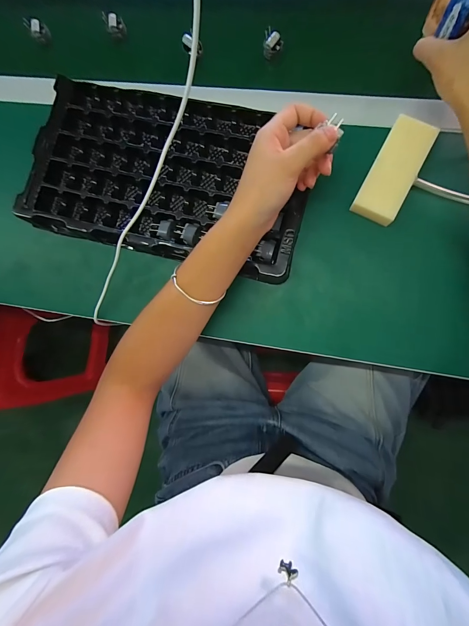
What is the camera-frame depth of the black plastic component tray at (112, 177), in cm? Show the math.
Edge pixels: (34, 139), (307, 202)
Physical span across the view ~ 36.2 cm
Span in the image = sqrt((307 - 34)**2 + (202 - 139)**2) = 280 px
Focal length ~ 290 px
Distance = focal length * physical span / span in the image = 290 * 36.2 / 280 = 37.5 cm
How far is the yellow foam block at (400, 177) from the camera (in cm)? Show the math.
Edge pixels: (420, 121), (369, 219)
Physical span across the view ~ 13.2 cm
Span in the image = sqrt((420 - 369)**2 + (219 - 121)**2) = 110 px
Distance = focal length * physical span / span in the image = 290 * 13.2 / 110 = 34.8 cm
